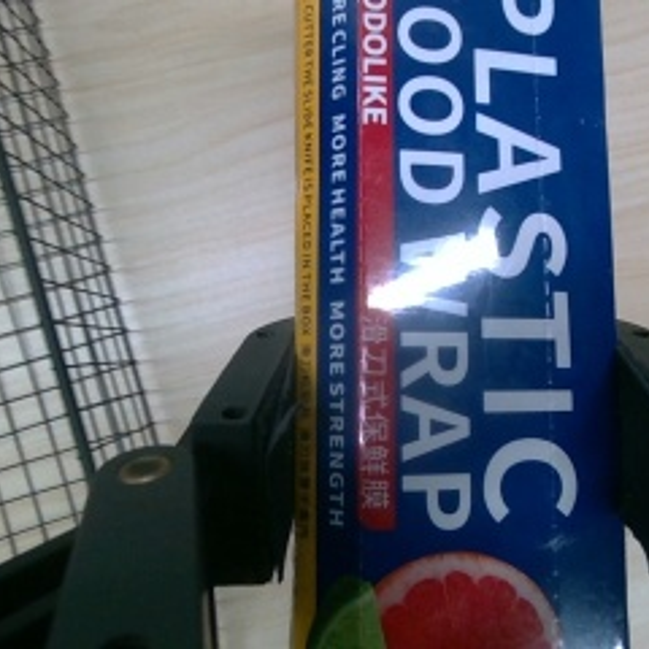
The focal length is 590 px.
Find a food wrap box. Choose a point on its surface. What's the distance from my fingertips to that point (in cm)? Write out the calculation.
Where the fingertips would meet: at (442, 363), depth ≈ 11.4 cm
Food wrap box: at (461, 528), depth ≈ 7.9 cm
Ahead = object depth − fingertip depth = 7.9 − 11.4 = -3.5 cm
Right of the fingertips ≈ 0.0 cm
Down from the fingertips ≈ 2.0 cm
Distance = √(ahead² + right² + down²) = √((-3.5)² + 0.0² + 2.0²) = 4.0 cm
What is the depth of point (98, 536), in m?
0.06
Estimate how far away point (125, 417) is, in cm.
24.0
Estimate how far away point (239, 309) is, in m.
0.24
